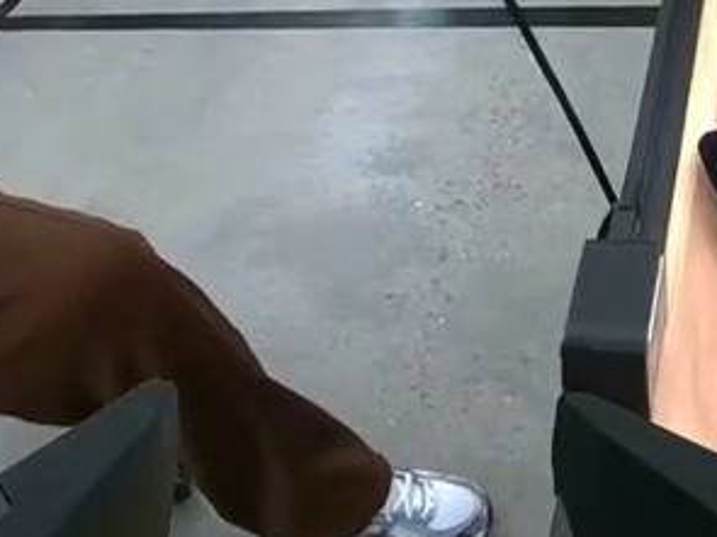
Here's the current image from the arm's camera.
depth reading for the spot at pixel (59, 144) (feet)	5.9
the spot at pixel (482, 91) → the spot at pixel (657, 375) length (feet)	4.4
the spot at pixel (319, 453) observed depth (feet)	2.8
the spot at pixel (319, 453) to the spot at pixel (234, 10) straight line (feet)	4.7
farther from lens, the spot at pixel (657, 375) or the spot at pixel (482, 91)	spot at pixel (482, 91)
how much farther the spot at pixel (234, 10) is than the spot at pixel (105, 178) (feet)	1.1
the spot at pixel (64, 95) distance from lens (feet)	6.3
